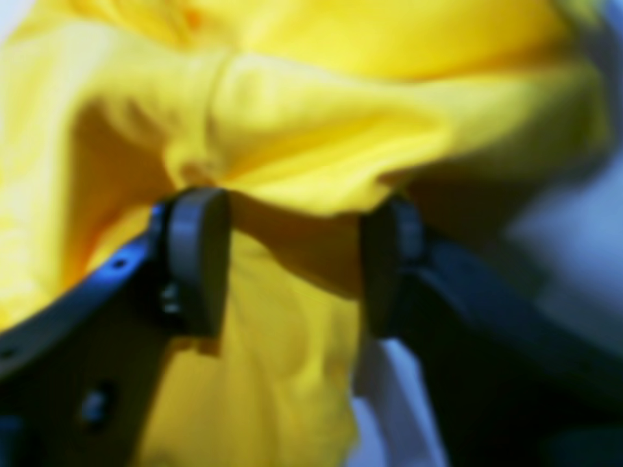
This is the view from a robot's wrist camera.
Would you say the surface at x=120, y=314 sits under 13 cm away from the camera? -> yes
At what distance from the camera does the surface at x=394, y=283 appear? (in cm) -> about 8.6 cm
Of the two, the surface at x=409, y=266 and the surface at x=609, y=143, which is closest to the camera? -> the surface at x=409, y=266
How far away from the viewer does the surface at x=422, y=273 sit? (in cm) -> about 7.8 cm
